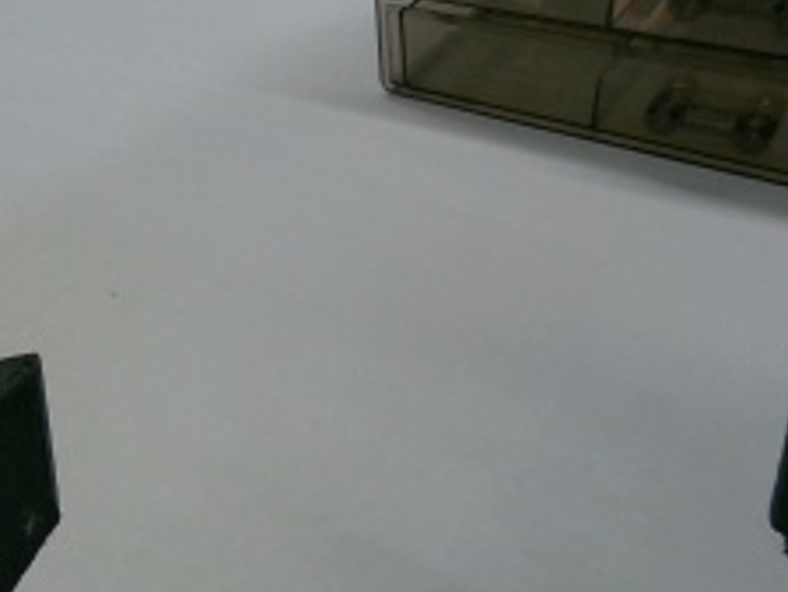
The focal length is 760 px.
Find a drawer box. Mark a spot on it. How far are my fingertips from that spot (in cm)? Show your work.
Where the fingertips would meet: at (401, 387), depth ≈ 11.2 cm
Drawer box: at (758, 113), depth ≈ 21.5 cm
Ahead = object depth − fingertip depth = 21.5 − 11.2 = 10.3 cm
Right of the fingertips ≈ 11.0 cm
Down from the fingertips ≈ -7.0 cm
Distance = √(ahead² + right² + down²) = √(10.3² + 11.0² + (-7.0)²) = 16.6 cm
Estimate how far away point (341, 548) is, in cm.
16.1
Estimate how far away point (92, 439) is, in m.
0.19
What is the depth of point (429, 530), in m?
0.16
